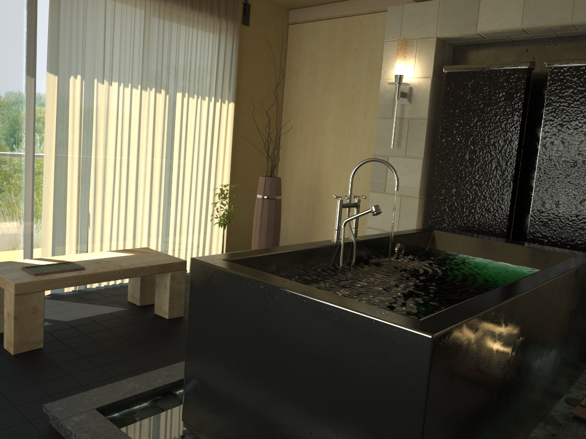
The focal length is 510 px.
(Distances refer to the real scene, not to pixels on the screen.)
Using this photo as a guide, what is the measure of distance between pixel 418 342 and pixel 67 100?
3.22 m

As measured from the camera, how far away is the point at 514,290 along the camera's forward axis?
6.33 feet

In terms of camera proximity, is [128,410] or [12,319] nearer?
[128,410]

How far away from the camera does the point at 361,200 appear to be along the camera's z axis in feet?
15.6

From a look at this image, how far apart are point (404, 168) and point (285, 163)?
1631 mm

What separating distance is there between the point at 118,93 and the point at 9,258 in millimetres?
1472

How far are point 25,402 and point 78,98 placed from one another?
226 cm

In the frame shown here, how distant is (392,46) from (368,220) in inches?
56.8

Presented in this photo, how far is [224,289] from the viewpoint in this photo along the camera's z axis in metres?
1.93

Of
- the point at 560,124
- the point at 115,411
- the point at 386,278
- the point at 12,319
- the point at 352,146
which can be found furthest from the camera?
the point at 352,146

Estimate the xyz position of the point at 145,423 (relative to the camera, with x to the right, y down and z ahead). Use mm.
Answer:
(-628, 902, 2156)

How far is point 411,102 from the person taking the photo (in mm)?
4005

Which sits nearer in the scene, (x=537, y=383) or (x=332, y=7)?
(x=537, y=383)

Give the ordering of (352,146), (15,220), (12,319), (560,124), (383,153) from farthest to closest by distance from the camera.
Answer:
1. (352,146)
2. (383,153)
3. (15,220)
4. (560,124)
5. (12,319)

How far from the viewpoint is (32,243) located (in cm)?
381

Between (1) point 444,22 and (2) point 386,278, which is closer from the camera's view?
(2) point 386,278

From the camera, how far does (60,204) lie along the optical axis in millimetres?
3731

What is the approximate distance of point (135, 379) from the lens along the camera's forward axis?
7.88 feet

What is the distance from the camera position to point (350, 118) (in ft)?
15.7

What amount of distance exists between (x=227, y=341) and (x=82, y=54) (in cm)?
273

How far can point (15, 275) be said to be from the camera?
284 cm

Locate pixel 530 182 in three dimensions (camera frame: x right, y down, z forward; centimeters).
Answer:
(174, -22, 372)

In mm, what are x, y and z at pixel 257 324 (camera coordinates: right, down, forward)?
(-125, 404, 1809)
